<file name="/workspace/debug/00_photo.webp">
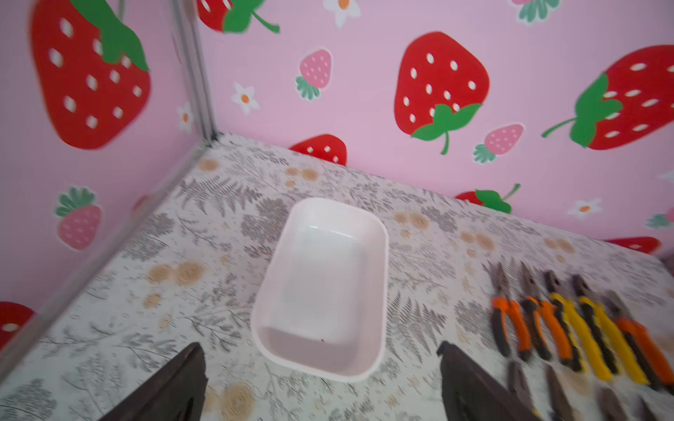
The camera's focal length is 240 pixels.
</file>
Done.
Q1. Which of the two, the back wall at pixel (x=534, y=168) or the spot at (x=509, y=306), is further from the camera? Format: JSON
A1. {"estimate": "back wall at pixel (x=534, y=168)"}

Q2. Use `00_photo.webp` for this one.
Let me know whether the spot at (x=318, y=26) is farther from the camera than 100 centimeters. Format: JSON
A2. {"estimate": false}

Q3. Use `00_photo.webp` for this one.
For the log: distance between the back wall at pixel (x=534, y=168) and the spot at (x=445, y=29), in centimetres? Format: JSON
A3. {"estimate_cm": 34.2}

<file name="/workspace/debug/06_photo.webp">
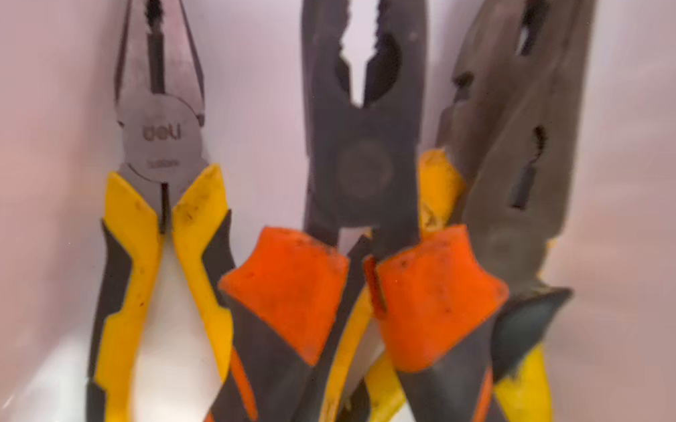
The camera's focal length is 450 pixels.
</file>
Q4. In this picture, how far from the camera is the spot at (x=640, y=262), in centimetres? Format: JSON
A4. {"estimate_cm": 15.0}

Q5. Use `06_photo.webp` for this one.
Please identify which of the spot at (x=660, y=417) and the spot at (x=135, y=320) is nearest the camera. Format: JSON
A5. {"estimate": "spot at (x=135, y=320)"}

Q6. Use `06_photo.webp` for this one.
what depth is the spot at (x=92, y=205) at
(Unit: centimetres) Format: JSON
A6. {"estimate_cm": 12.1}

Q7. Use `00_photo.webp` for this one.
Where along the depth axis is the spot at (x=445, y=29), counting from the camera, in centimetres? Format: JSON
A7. {"estimate_cm": 39.1}

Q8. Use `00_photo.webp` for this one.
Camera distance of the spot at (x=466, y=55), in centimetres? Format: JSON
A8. {"estimate_cm": 40.8}

